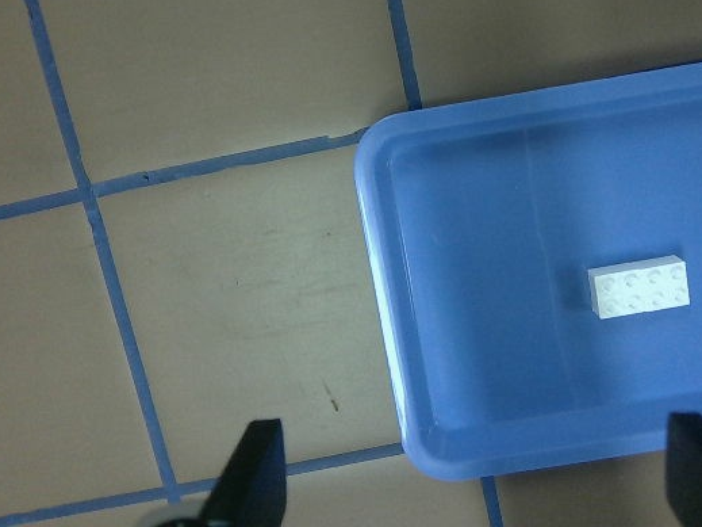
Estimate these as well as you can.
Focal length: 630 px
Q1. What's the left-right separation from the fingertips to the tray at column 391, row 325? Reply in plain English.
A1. The off-center distance of the tray at column 391, row 325 from the gripper centerline is 3.6cm left.

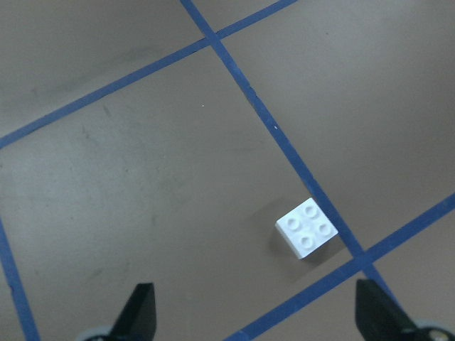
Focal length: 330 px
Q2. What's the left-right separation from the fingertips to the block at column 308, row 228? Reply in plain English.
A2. The off-center distance of the block at column 308, row 228 from the gripper centerline is 4.5cm right.

